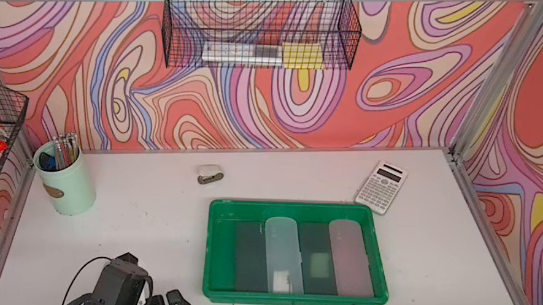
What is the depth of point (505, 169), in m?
1.078
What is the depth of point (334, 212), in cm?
105.3
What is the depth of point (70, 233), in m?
1.329
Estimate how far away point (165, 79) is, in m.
1.102
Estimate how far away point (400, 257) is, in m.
1.016
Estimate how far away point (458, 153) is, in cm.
125.7
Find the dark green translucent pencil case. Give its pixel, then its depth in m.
(315, 236), 1.026 m
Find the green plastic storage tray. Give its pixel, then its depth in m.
(274, 253), 1.022 m
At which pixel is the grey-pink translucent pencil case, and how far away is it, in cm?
(354, 278), 96.6 cm
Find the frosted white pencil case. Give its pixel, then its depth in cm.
(283, 253), 101.5 cm
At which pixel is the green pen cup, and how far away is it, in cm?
(61, 163), 102.6 cm
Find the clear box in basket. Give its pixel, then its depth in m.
(272, 55), 0.841 m
